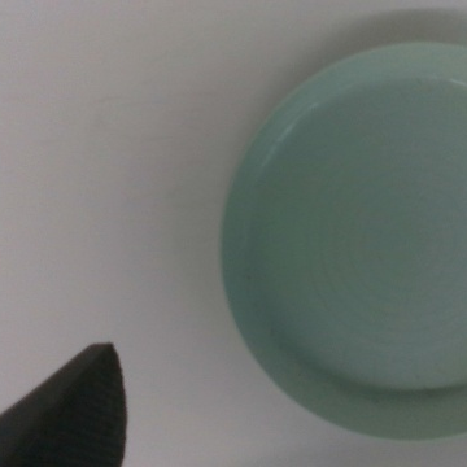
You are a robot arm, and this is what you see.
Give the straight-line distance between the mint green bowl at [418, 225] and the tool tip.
18.4 centimetres from the fingertips.
